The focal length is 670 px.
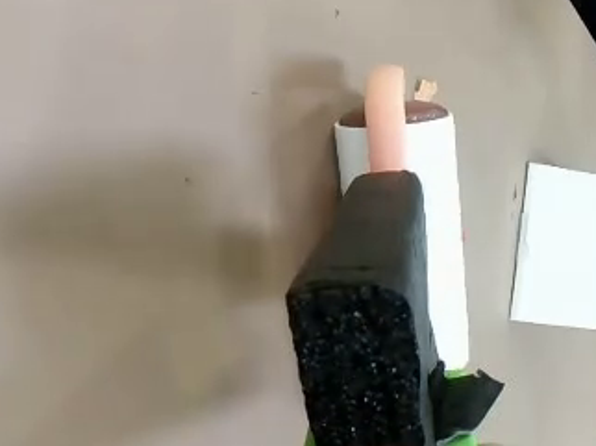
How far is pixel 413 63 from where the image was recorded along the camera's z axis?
296 millimetres

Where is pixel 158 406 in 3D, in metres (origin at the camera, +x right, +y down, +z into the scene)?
(-0.044, 0.055, 0.197)

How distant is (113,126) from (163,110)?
1.8cm

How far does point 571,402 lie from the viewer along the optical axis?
52.8cm

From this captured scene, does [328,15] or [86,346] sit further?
[328,15]

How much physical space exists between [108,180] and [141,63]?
1.37 inches

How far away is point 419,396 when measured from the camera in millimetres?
99

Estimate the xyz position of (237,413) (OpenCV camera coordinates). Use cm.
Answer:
(-2.2, 6.5, 22.4)

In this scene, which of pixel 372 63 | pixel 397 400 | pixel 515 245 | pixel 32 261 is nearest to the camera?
pixel 397 400

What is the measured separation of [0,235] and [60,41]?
52mm

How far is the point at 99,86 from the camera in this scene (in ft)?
0.58

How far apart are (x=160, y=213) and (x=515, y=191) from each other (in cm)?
26.9

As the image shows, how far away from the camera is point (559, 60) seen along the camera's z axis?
0.45 m

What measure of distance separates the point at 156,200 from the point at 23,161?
4.5cm

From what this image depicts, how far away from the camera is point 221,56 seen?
0.21m

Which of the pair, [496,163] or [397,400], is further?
[496,163]

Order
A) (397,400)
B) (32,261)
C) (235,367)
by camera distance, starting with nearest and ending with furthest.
(397,400), (32,261), (235,367)

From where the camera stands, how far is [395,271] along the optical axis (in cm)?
10.0

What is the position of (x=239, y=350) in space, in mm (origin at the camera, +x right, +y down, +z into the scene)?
(-20, 43, 224)

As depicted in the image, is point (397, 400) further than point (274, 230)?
No

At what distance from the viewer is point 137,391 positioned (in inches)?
7.54

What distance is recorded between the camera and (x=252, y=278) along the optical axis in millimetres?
227

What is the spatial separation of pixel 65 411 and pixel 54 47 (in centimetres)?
9.7
